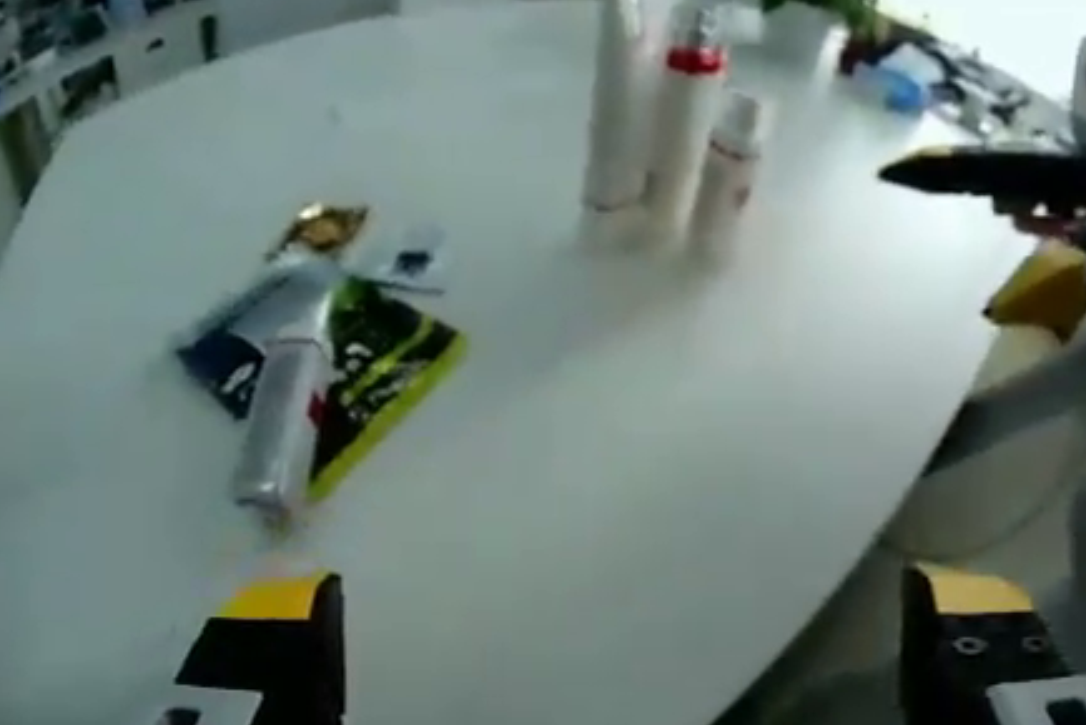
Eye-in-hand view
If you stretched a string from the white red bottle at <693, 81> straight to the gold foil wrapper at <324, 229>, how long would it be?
26.5 cm
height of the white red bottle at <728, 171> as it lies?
11.2 cm
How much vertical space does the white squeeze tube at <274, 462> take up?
3.2 cm
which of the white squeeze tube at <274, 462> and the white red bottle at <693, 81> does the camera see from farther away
the white red bottle
